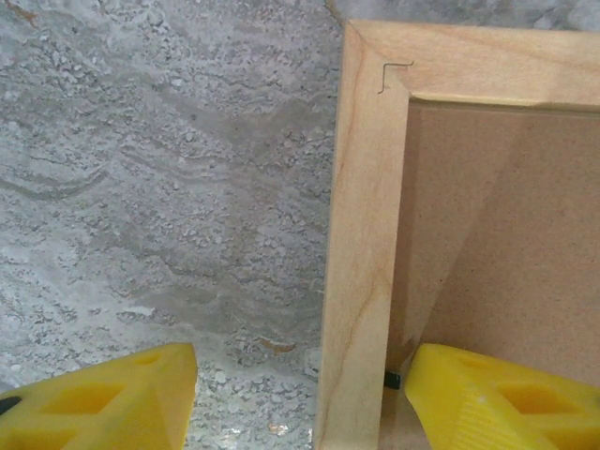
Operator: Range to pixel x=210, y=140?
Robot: 9.7 centimetres
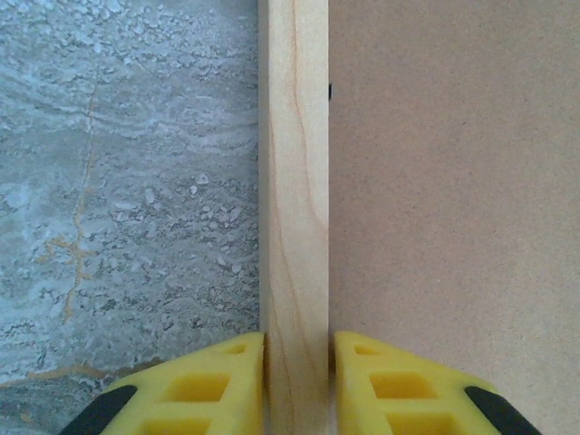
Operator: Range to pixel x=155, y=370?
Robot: 6.9 centimetres
